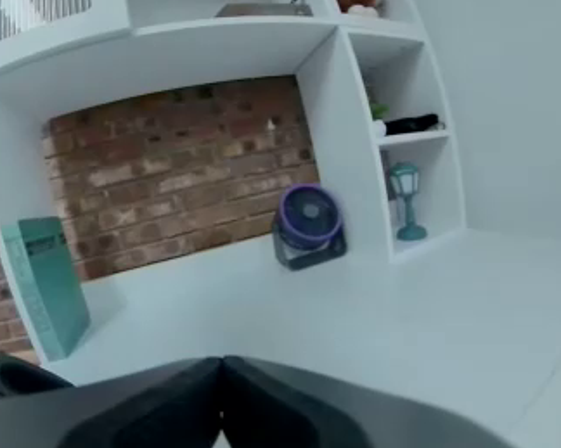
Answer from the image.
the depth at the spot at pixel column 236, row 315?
44.2 cm.
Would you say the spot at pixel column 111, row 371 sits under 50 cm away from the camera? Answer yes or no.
Yes.
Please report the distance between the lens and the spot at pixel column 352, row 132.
55.4 cm.
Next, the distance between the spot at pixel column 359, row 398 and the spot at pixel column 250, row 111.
76.6 cm.
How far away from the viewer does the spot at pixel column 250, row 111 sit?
72.6 cm.
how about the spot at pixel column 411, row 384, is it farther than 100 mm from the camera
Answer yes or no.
Yes.
